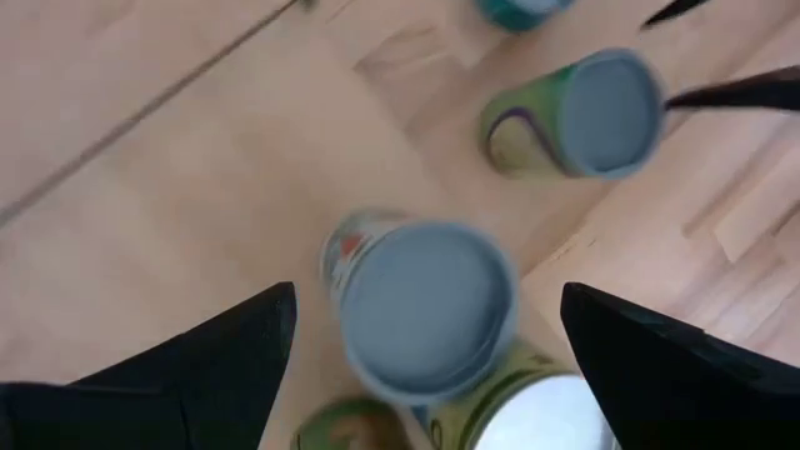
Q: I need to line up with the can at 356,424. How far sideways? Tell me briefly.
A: About 30 millimeters left, I think.
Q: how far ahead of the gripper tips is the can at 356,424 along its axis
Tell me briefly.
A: 55 millimeters along the approach axis.
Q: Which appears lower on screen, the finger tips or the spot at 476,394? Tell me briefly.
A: The spot at 476,394 is lower in the picture.
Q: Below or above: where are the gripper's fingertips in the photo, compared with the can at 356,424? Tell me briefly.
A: The gripper's fingertips appear above the can at 356,424 in the photo.
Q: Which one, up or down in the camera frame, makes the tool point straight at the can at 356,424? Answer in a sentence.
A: Camera frame says down.
